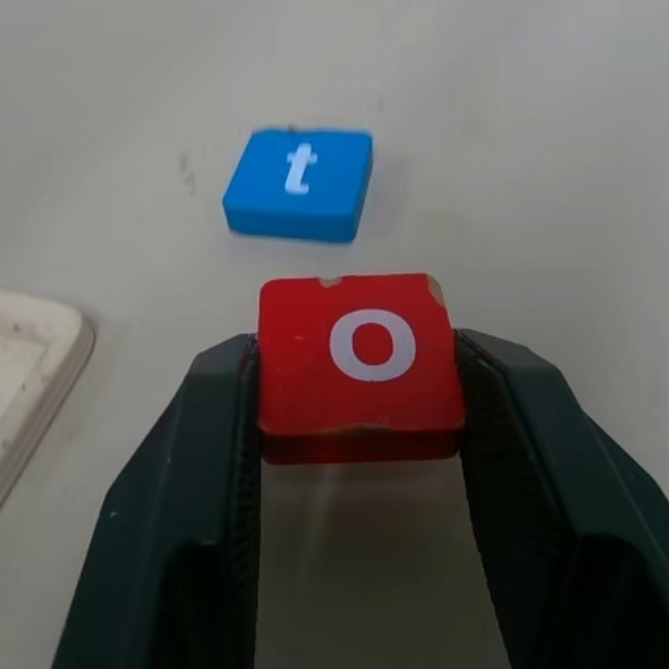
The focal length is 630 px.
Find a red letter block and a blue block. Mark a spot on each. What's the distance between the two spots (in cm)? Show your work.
Red letter block: at (359, 383), depth ≈ 9.0 cm
Blue block: at (299, 182), depth ≈ 14.2 cm
Difference in the image plane ≈ 3.9 cm
Depth difference = 14.2 − 9.0 = 5.2 cm
Straight-line distance = √(difference in the image plane² + depth difference²) = √(3.9² + 5.2²) = 6.5 cm
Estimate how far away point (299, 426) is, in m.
0.09
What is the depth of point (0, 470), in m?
0.11
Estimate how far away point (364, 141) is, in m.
0.15
